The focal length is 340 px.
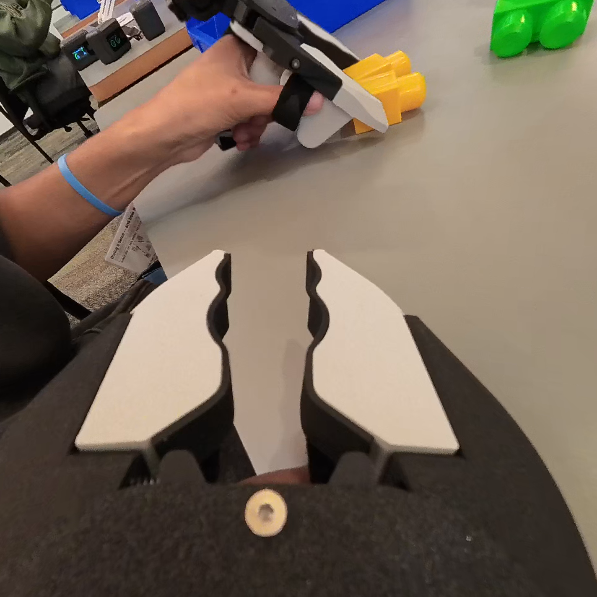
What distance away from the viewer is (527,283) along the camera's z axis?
0.18 meters

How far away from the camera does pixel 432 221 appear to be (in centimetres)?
22.2

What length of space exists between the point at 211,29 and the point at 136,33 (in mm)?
452

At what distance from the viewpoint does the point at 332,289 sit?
0.344 ft

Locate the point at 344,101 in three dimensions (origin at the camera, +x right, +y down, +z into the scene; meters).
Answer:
(0.034, -0.150, 0.252)

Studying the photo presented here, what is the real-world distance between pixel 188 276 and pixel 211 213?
214mm

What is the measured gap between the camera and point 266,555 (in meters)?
0.05

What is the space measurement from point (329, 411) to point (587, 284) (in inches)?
6.65

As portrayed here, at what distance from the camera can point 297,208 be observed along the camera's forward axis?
269mm

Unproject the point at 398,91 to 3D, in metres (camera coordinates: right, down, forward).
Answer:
(0.079, -0.168, 0.270)

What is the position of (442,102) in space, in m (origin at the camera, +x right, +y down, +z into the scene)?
(0.120, -0.166, 0.286)

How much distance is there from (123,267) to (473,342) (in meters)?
0.76

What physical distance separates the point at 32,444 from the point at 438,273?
19.4 centimetres

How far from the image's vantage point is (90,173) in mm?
266

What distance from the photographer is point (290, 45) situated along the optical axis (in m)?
0.22

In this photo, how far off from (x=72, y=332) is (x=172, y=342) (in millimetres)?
352

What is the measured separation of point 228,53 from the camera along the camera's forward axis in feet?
0.81

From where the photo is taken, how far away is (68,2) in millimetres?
1368
